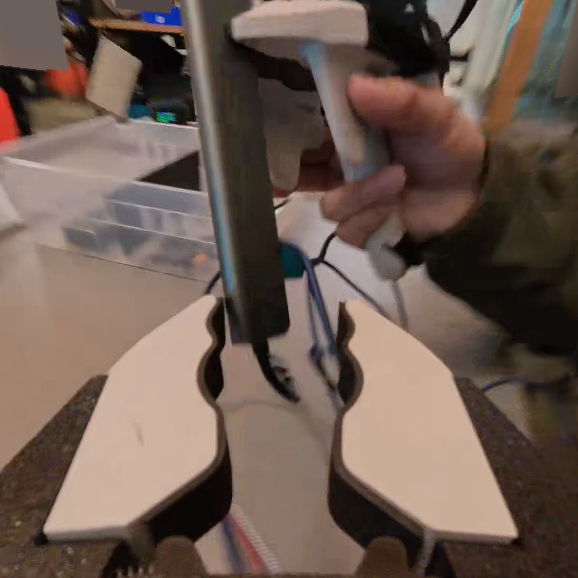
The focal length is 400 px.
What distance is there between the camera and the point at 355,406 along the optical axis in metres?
0.08

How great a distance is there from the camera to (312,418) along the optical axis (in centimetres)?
28.2

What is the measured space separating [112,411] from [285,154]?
163 millimetres

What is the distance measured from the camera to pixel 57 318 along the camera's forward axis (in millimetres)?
372

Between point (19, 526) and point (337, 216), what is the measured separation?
7.96 inches

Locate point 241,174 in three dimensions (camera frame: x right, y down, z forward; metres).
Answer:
(-0.017, -0.039, 0.146)

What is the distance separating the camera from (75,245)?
469 mm

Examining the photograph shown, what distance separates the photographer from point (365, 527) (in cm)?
6.7

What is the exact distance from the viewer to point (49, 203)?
1.432 feet

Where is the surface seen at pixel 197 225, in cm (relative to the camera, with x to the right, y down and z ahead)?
(-8.8, -5.8, 38.8)

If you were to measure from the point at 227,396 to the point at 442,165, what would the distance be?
0.21 metres

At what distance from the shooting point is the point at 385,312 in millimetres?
397

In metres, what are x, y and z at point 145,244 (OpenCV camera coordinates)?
(-0.151, -0.044, 0.427)

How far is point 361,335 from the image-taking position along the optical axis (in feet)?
0.35

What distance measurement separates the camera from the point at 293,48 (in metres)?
0.16
